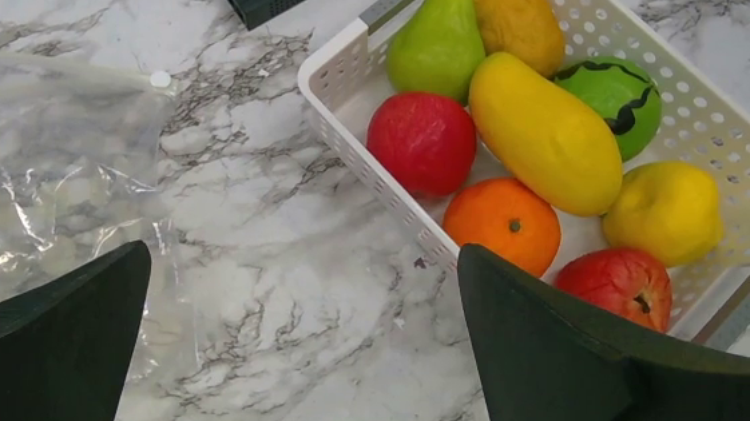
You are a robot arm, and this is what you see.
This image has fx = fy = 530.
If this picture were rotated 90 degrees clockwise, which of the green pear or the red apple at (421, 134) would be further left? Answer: the red apple
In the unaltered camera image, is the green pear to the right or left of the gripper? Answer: right
